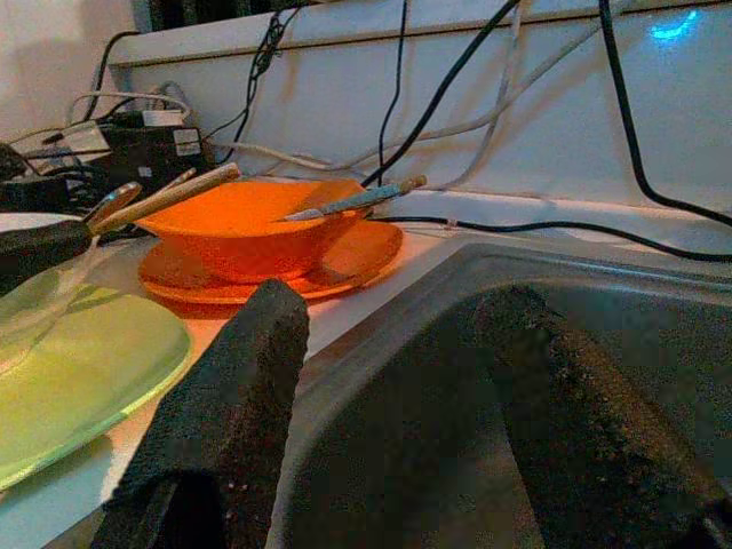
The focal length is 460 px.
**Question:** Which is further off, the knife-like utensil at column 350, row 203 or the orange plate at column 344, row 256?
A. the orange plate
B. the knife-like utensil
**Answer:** A

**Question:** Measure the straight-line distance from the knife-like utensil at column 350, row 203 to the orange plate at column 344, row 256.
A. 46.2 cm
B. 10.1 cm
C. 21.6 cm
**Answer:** B

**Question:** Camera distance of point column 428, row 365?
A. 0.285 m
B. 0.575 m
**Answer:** A

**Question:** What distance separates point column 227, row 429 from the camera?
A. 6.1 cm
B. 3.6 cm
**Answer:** A

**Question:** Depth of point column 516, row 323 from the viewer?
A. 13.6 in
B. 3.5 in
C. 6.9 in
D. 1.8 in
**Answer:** B

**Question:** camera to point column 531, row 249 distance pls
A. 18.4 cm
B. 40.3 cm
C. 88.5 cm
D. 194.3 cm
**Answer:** B

